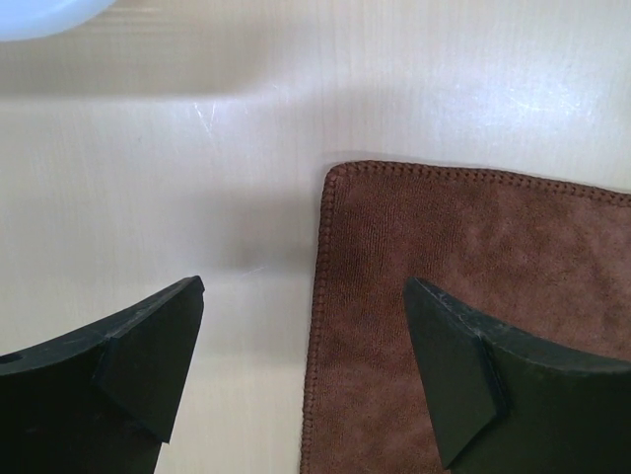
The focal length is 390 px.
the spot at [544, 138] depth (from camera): 0.175 metres
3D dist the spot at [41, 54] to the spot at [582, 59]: 0.241 metres
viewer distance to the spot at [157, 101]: 0.170 metres
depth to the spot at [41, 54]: 0.165 metres
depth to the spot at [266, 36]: 0.165 metres
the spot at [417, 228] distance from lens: 0.185 metres
